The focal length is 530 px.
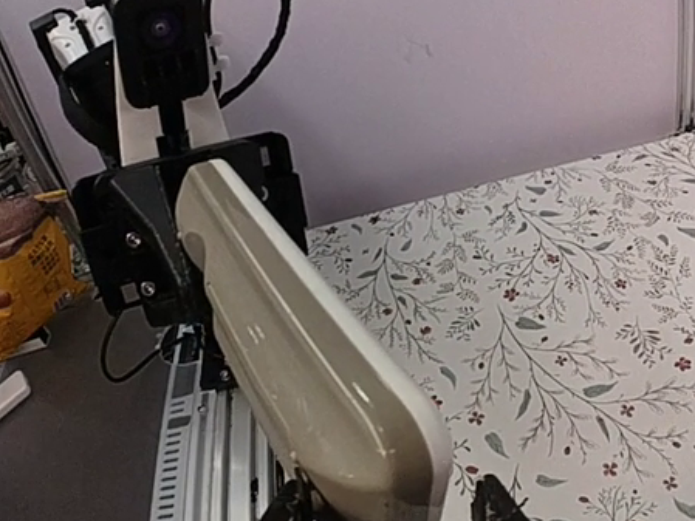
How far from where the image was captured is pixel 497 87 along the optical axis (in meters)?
0.726

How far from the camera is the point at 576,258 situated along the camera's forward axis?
58.4 cm

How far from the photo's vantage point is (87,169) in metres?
0.726

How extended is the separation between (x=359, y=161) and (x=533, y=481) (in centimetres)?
52.3

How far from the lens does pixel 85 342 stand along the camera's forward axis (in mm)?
706

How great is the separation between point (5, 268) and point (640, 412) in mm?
766

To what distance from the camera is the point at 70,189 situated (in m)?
0.735

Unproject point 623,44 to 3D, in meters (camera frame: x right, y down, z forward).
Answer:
(0.425, -0.334, 0.692)

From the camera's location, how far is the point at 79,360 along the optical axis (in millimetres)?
677

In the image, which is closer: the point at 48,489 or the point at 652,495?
the point at 652,495

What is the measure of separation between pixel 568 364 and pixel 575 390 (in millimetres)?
32

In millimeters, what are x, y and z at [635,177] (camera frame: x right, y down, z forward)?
(410, -116, 668)

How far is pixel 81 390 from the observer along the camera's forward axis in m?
0.630

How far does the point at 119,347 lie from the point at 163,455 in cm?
21.4

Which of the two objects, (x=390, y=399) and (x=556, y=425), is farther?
(x=556, y=425)

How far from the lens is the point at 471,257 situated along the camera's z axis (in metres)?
0.639

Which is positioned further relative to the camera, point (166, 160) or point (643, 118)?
point (643, 118)

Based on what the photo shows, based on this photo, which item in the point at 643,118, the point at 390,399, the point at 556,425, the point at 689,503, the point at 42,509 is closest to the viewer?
the point at 390,399

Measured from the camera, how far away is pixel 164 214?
0.175 meters

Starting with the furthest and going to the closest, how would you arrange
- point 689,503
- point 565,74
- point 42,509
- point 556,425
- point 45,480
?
1. point 565,74
2. point 45,480
3. point 42,509
4. point 556,425
5. point 689,503

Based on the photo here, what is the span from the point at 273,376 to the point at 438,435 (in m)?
0.038

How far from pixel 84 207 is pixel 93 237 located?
0.044ft

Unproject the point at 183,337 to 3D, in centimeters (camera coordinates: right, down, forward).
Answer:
(-21.3, 10.1, 66.1)
